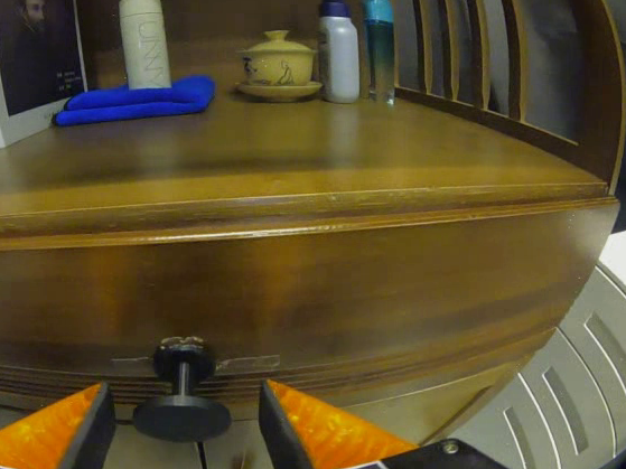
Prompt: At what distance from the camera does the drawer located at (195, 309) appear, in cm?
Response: About 12.9 cm from the camera.

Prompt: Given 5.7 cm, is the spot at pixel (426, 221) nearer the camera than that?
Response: No

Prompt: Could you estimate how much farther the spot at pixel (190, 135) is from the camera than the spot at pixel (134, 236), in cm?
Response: 9.5 cm.

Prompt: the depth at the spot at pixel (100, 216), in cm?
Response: Maybe 11.1 cm.

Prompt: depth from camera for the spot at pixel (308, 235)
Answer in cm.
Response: Looks like 12.8 cm.

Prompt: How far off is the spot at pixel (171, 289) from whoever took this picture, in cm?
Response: I'd estimate 12.2 cm.

